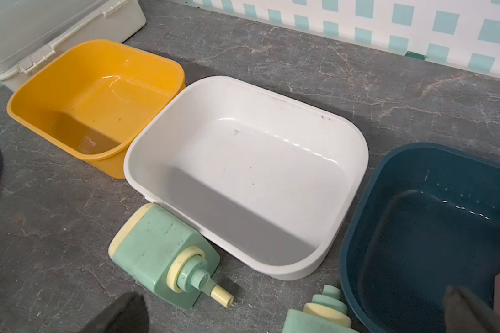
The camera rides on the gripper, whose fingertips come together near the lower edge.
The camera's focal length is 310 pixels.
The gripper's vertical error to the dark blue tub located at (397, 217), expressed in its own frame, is 0.121 m down.
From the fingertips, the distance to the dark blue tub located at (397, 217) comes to 0.250 m.
